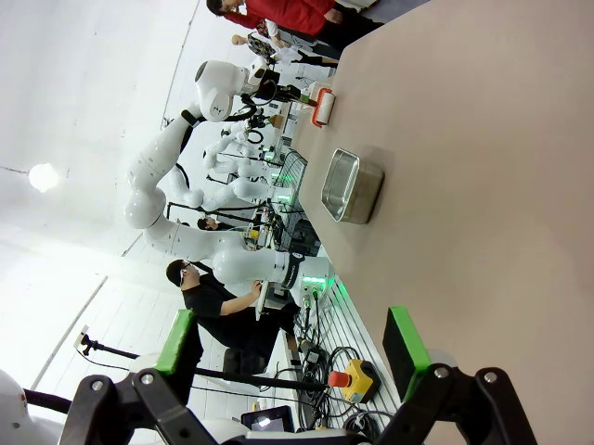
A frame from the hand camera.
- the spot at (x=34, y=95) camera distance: 132.9 inches
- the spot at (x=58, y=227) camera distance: 162.9 inches
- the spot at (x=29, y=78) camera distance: 127.7 inches
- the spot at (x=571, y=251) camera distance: 8.4 inches
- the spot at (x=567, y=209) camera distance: 8.8 inches
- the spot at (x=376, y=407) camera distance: 26.4 inches
